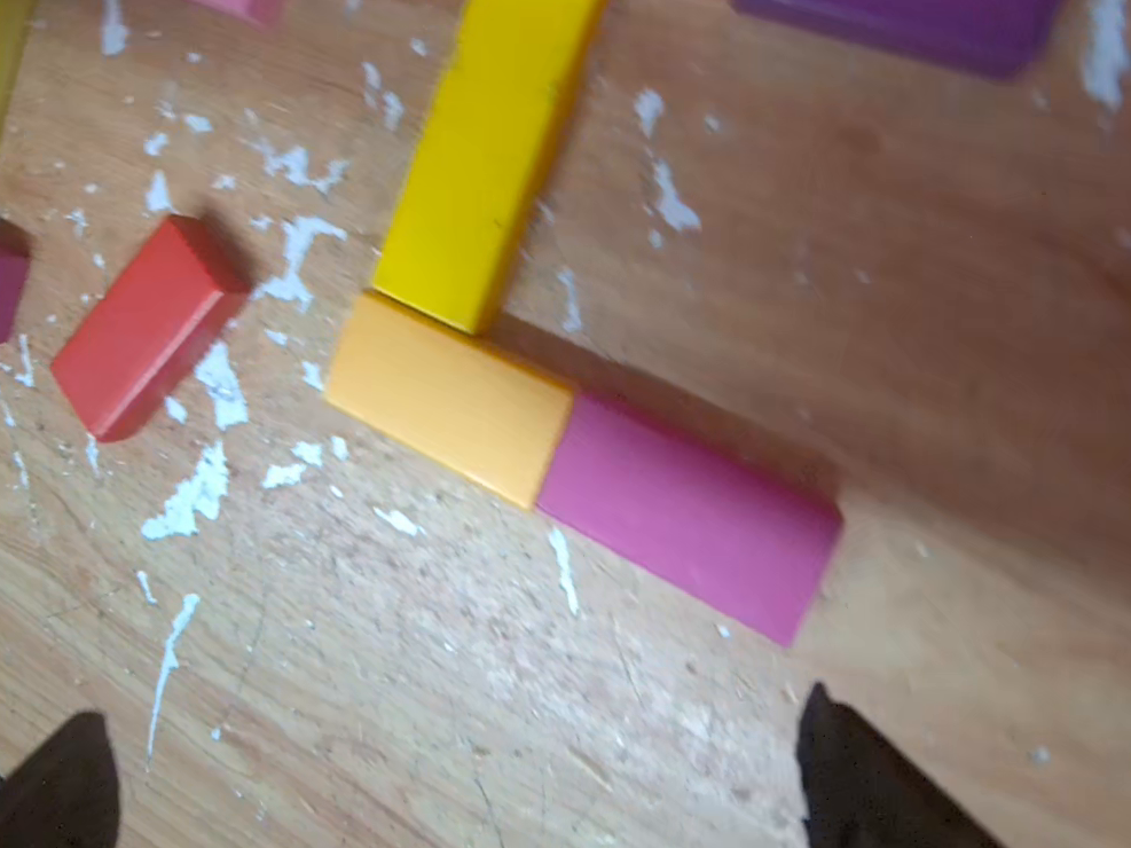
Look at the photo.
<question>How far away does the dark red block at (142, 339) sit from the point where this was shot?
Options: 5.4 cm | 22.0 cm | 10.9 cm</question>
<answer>22.0 cm</answer>
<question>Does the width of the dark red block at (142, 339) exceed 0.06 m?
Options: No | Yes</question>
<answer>No</answer>
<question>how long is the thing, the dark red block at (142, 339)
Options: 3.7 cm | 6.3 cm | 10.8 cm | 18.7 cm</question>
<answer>6.3 cm</answer>
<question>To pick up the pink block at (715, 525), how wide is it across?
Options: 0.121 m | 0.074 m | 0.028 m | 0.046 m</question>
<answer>0.028 m</answer>
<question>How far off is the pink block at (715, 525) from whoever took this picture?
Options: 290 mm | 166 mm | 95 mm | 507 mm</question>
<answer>166 mm</answer>
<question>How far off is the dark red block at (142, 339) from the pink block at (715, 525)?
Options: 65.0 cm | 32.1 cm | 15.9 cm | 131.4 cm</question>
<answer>15.9 cm</answer>
